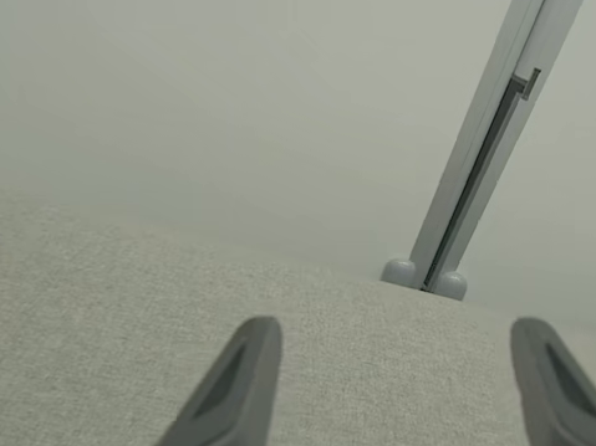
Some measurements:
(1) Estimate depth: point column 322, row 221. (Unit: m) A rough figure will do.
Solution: 0.73
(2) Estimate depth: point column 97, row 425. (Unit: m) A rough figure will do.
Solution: 0.26
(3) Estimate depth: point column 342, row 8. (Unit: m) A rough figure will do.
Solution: 0.63
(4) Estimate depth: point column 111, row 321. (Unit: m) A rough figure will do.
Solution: 0.32
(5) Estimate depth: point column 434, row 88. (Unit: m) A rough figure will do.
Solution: 0.65
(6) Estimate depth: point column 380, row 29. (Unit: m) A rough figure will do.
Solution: 0.63
